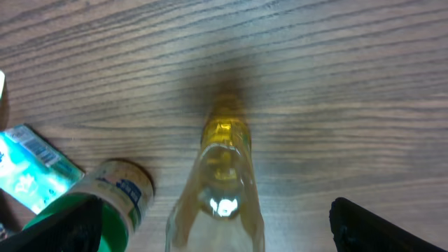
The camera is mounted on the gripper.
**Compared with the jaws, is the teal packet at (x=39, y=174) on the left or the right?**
Left.

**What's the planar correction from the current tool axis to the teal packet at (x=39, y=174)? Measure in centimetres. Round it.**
Left: 17 centimetres and down: 5 centimetres.

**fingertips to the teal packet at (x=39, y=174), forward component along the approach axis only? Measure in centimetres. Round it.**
About 9 centimetres.

